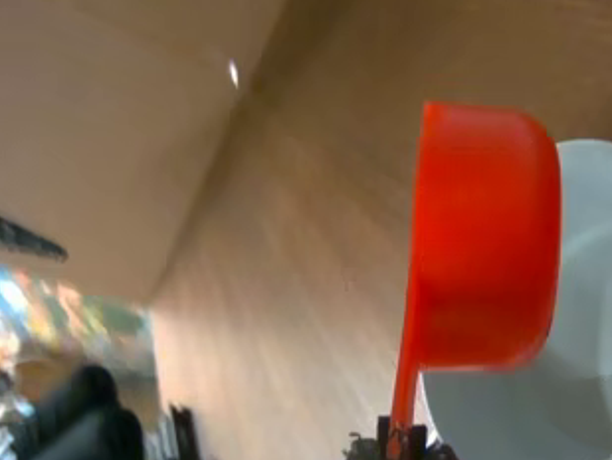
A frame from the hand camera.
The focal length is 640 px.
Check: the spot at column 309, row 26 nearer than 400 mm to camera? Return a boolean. False
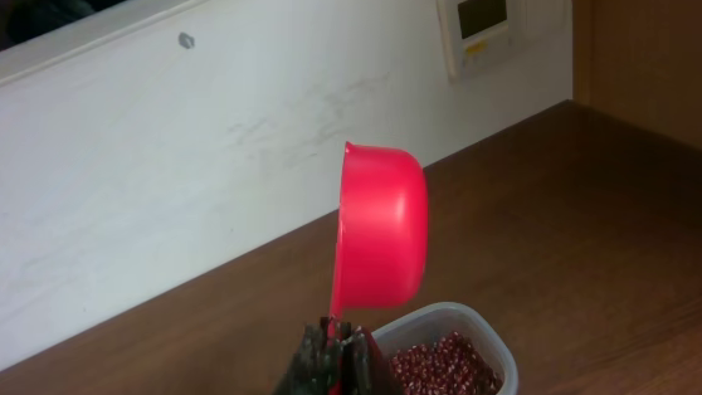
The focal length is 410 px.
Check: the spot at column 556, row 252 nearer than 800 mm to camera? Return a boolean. True
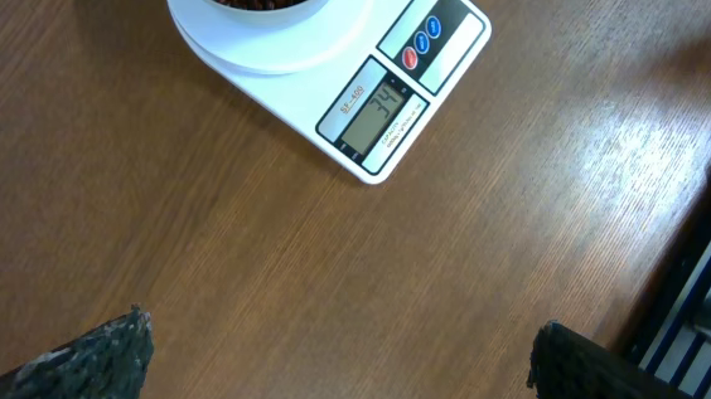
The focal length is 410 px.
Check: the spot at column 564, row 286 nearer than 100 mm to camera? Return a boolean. False
